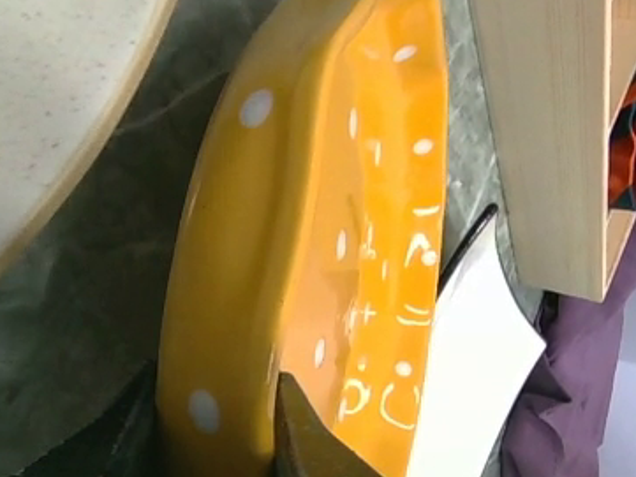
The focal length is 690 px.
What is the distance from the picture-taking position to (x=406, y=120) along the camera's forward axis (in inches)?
9.30

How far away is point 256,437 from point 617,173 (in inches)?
12.55

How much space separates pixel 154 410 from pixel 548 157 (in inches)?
11.41

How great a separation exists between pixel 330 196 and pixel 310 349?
0.045m

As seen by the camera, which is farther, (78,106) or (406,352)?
(406,352)

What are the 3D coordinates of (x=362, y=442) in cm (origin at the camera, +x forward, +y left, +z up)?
(24.6, -1.6, -7.4)

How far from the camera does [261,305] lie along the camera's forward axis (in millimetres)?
109

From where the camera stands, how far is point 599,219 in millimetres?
382

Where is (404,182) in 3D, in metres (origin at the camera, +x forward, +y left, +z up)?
(0.247, -0.029, 0.019)

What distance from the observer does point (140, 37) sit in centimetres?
10.6

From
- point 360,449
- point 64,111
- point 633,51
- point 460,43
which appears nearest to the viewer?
point 64,111

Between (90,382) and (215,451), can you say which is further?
(90,382)

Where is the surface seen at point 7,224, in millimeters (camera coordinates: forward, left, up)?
(92, 43, 2)

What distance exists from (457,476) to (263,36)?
0.337 metres

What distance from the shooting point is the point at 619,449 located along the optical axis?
2.930 ft

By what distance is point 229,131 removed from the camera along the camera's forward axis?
122 millimetres

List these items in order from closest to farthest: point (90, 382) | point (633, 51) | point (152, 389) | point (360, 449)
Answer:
point (152, 389) → point (90, 382) → point (360, 449) → point (633, 51)

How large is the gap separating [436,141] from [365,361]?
80 mm

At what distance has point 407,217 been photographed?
0.825ft

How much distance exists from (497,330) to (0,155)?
1.121ft

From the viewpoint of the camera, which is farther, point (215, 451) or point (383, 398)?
point (383, 398)

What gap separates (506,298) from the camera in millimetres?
401

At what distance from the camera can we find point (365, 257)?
23.9cm
